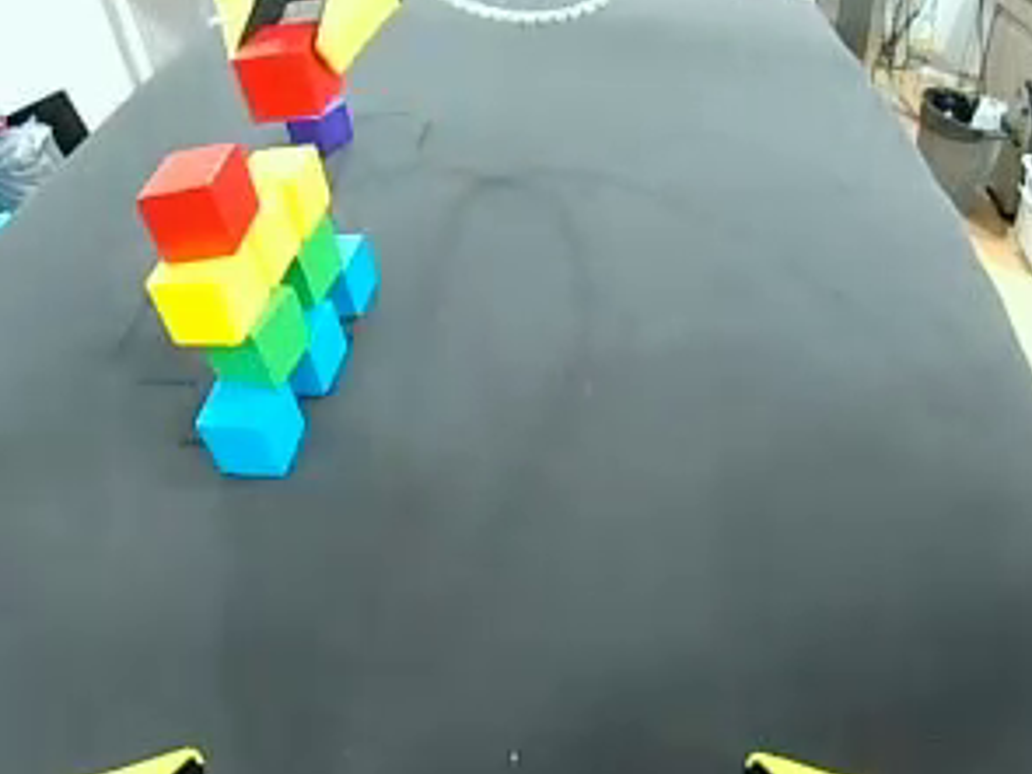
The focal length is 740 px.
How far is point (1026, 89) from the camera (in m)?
1.246
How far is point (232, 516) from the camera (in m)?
0.284
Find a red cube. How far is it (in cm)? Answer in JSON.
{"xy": [201, 201], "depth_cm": 21.8}
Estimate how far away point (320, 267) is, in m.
0.298
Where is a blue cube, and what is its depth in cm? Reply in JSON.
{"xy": [246, 425], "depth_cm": 27.0}
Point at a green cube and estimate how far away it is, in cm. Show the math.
Position in the image: (271, 355)
Edge pixels: (232, 381), (303, 313)
Size in the image = √((303 - 232)² + (381 - 313)²) = 98 px
Real size ≈ 3.8 cm
Distance from the camera = focal length × real size / size in the image = 740 × 3.8 / 98 = 28.7 cm
